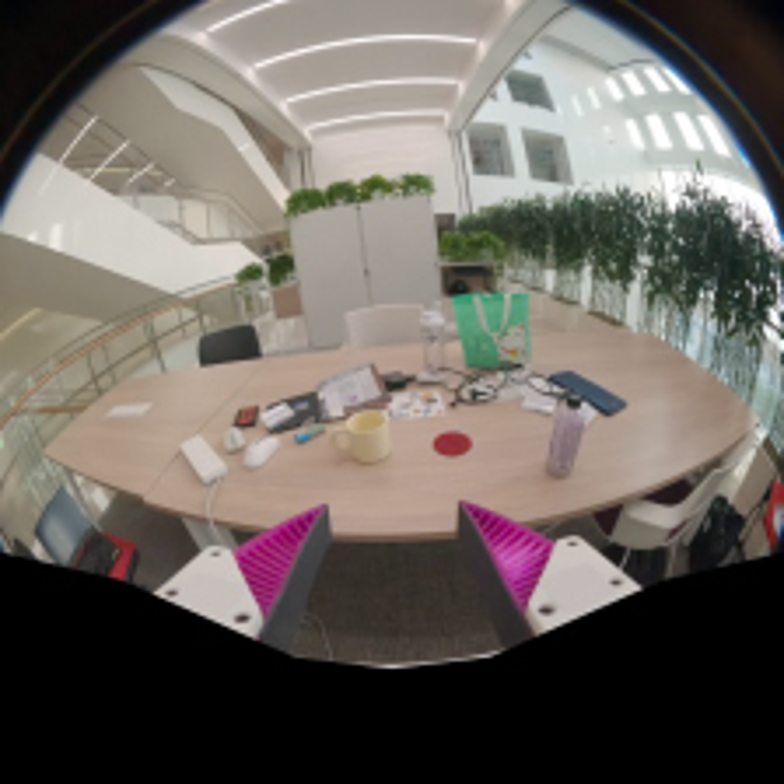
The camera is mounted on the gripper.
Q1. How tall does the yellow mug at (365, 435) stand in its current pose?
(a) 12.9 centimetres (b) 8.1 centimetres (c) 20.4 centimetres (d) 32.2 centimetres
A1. b

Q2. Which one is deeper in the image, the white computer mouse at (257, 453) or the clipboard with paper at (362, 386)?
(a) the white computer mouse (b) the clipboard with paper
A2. b

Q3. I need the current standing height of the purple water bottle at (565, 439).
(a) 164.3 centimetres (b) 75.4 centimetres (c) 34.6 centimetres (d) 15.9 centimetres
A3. d

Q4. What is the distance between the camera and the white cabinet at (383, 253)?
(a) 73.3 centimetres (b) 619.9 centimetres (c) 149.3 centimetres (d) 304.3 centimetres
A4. d

